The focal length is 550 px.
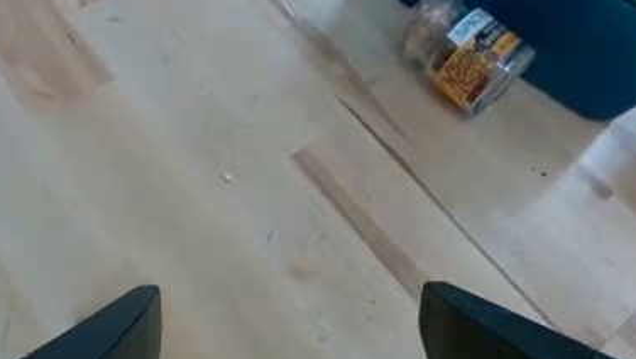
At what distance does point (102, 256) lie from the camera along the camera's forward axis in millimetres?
217

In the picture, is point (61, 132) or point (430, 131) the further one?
point (430, 131)

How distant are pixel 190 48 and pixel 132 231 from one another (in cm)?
10.5

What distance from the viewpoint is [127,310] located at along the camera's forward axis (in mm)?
88

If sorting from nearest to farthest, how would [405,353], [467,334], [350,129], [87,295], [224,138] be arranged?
[467,334] < [87,295] < [405,353] < [224,138] < [350,129]

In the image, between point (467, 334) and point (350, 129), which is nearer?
point (467, 334)

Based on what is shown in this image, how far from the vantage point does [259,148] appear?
26.3cm

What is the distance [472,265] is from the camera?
26.1cm

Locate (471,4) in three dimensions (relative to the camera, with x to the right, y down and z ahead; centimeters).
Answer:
(8.1, -9.3, 31.5)

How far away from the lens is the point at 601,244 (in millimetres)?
286

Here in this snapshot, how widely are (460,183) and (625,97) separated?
0.10m

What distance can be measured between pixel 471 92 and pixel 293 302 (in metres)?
0.14

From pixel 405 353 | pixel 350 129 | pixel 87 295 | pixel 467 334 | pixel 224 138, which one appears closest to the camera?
pixel 467 334

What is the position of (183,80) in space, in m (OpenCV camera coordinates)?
(-0.067, -0.049, 0.271)

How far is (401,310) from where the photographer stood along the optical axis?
0.790ft

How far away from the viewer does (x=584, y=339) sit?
0.843 ft

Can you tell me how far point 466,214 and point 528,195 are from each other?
0.126ft

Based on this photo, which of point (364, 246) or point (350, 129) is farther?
point (350, 129)

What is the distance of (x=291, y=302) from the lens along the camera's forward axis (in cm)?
22.9

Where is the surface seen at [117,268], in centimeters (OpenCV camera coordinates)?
(-8.2, 3.6, 21.6)

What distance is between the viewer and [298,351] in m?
0.22

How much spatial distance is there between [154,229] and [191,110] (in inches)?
2.54

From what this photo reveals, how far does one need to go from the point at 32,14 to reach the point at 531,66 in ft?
0.87
